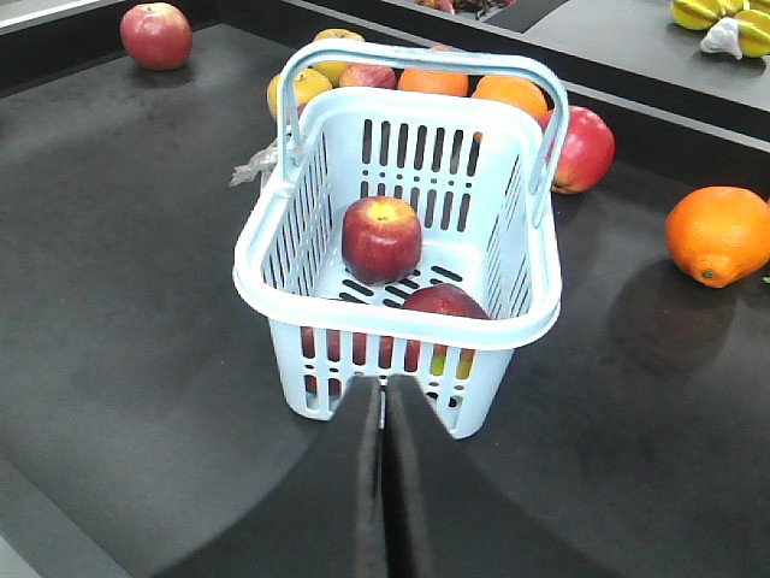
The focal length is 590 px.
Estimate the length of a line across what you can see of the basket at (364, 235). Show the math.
True span: about 19.3 cm
Edge pixels: (245, 224), (556, 253)
Span in pixels = sqrt((556 - 245)^2 + (253 - 224)^2) = 312 px
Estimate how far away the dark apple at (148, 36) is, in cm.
76.1
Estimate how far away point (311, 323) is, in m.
0.324
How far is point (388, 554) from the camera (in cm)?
10.6
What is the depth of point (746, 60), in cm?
102.4
